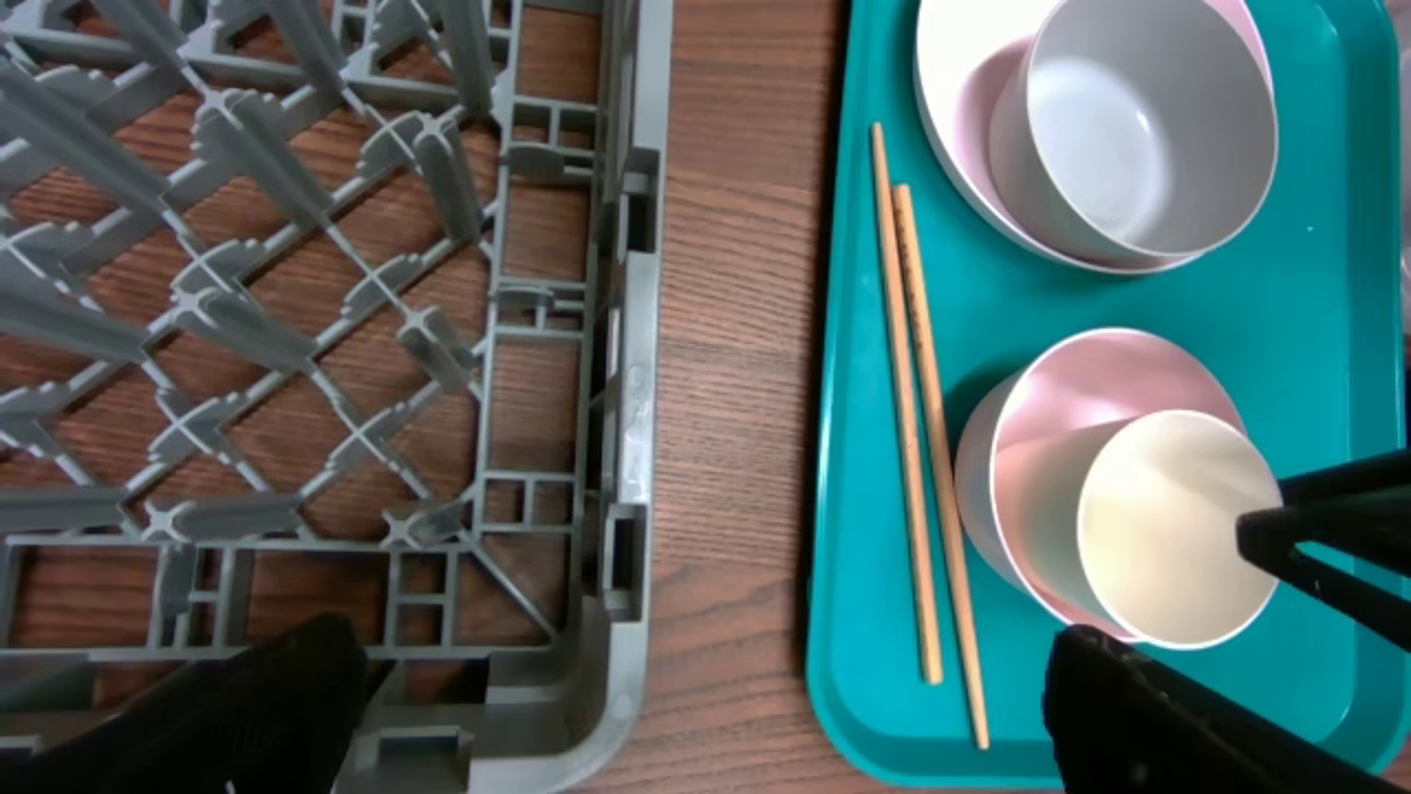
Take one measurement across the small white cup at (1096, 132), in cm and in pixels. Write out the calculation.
Physical size ≈ 11.9 cm
Opposite edges: (991, 132), (1277, 132)
Size in the image = 1277 - 991 = 286 px
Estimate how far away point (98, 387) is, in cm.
24.5
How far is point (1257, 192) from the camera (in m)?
0.298
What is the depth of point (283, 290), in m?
0.262
